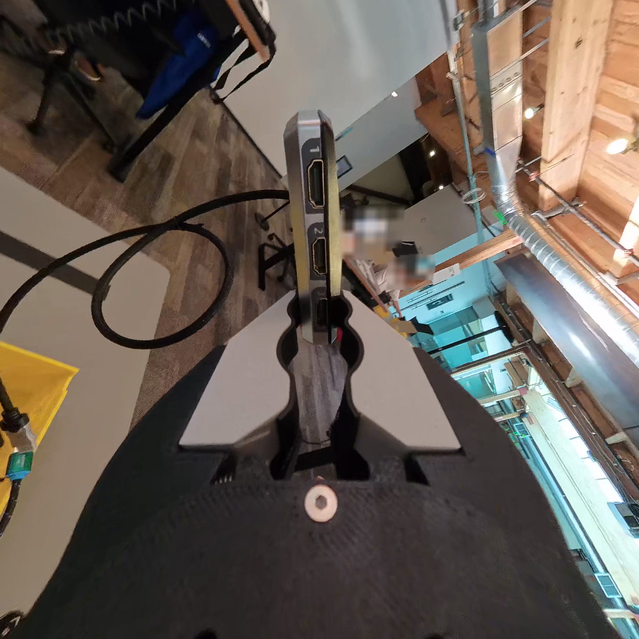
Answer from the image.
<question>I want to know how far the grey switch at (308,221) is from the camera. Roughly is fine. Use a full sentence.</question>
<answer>The camera is separated from the grey switch at (308,221) by 0.1 meters.</answer>
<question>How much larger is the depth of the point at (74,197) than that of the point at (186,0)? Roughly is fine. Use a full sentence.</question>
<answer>The point at (74,197) is farther from the camera than the point at (186,0) by 0.3 meters.</answer>
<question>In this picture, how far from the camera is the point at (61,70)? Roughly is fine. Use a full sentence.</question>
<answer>Seen from the camera, the point at (61,70) lies at a depth of 1.3 meters.</answer>
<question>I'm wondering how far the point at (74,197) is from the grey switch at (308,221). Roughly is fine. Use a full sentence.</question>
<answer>The distance of the grey switch at (308,221) from the point at (74,197) is about 1.9 meters.</answer>
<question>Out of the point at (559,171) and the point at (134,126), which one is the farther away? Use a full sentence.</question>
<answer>Of the point at (559,171) and the point at (134,126), the more remote from the camera is the point at (559,171).</answer>
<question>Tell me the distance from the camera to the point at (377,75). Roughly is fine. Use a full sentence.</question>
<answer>The point at (377,75) is at a depth of 3.7 meters.</answer>
